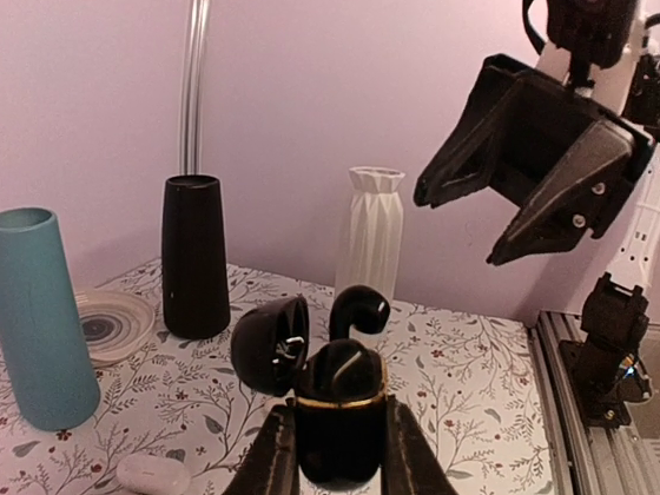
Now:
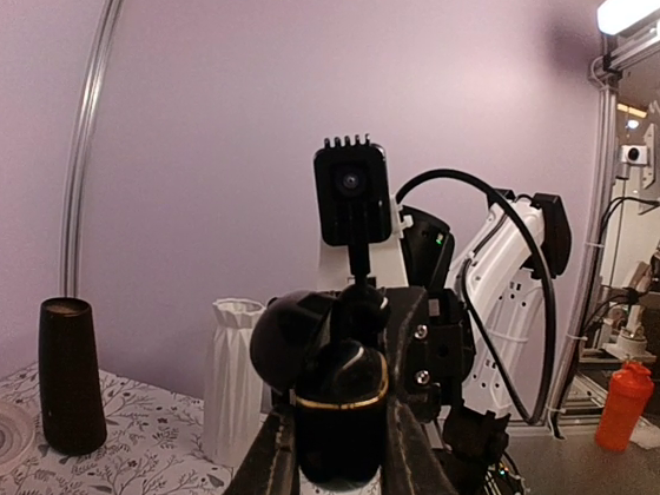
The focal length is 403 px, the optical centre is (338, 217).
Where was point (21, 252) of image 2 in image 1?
[140, 148]
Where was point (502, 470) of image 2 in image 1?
[631, 368]
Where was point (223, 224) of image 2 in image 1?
[350, 104]
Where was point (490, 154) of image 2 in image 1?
hidden
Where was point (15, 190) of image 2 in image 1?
[131, 86]
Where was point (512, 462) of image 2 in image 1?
[640, 361]
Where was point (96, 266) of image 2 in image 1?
[217, 159]
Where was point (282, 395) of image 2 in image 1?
on the gripper
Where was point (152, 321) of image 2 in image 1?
[277, 208]
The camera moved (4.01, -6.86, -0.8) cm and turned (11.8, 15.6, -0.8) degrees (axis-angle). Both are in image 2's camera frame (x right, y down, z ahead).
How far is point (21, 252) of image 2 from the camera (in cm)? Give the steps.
Match in image 1: (140, 148)
Lens distortion: too large to triangulate
Depth by eye ~ 57.3 cm
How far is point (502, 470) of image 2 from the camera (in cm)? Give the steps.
Match in image 1: (631, 368)
Lens distortion: too large to triangulate
Depth by eye ~ 51.2 cm
